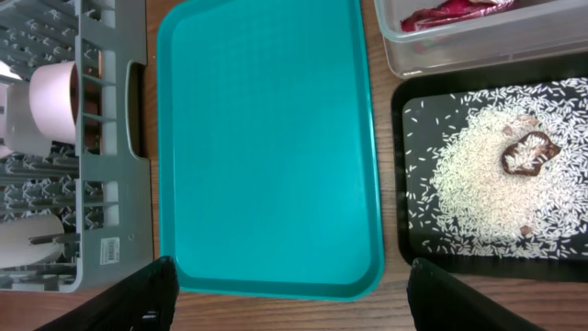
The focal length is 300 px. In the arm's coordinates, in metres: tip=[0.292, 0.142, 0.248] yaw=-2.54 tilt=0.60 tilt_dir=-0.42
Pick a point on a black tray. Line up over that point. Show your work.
Black tray: at (536, 72)
Where the gripper would land: (369, 212)
Error right in the picture: about 0.158 m
Error up in the picture: about 0.138 m
Picture right, in the arm's axes = (cos(yaw), sin(yaw)) = (cos(-2.54), sin(-2.54)) = (-0.824, -0.566)
Picture up, in the arm's axes = (-sin(yaw), cos(yaw)) = (0.566, -0.824)
Move = error right * picture right + error up * picture up = 0.158 * (-0.824, -0.566) + 0.138 * (0.566, -0.824) = (-0.052, -0.203) m
New position = tip + move = (0.292, 0.142) + (-0.052, -0.203) = (0.240, -0.061) m
Length of the move = sqrt((-0.052)^2 + (-0.203)^2) = 0.210 m
Lined up to begin with (within 0.02 m)? 0.210 >= 0.02, so no
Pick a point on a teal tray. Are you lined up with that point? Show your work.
Teal tray: at (270, 216)
Where the gripper would land: (369, 212)
Error right in the picture: about -0.123 m
Error up in the picture: about -0.009 m
Picture right, in the arm's axes = (cos(yaw), sin(yaw)) = (cos(-2.54), sin(-2.54)) = (-0.824, -0.566)
Picture up, in the arm's axes = (-sin(yaw), cos(yaw)) = (0.566, -0.824)
Move = error right * picture right + error up * picture up = -0.123 * (-0.824, -0.566) + (-0.009) * (0.566, -0.824) = (0.096, 0.077) m
New position = tip + move = (0.292, 0.142) + (0.096, 0.077) = (0.388, 0.219) m
Length of the move = sqrt(0.096^2 + 0.077^2) = 0.123 m
Lined up (within 0.02 m)? 0.123 >= 0.02, so no
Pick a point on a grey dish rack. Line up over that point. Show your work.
Grey dish rack: at (84, 184)
Where the gripper would land: (369, 212)
Error right in the picture: about -0.331 m
Error up in the picture: about 0.031 m
Picture right, in the arm's axes = (cos(yaw), sin(yaw)) = (cos(-2.54), sin(-2.54)) = (-0.824, -0.566)
Picture up, in the arm's axes = (-sin(yaw), cos(yaw)) = (0.566, -0.824)
Move = error right * picture right + error up * picture up = -0.331 * (-0.824, -0.566) + 0.031 * (0.566, -0.824) = (0.290, 0.162) m
New position = tip + move = (0.292, 0.142) + (0.290, 0.162) = (0.582, 0.304) m
Length of the move = sqrt(0.290^2 + 0.162^2) = 0.332 m
Lined up to begin with (within 0.02 m)? 0.332 >= 0.02, so no
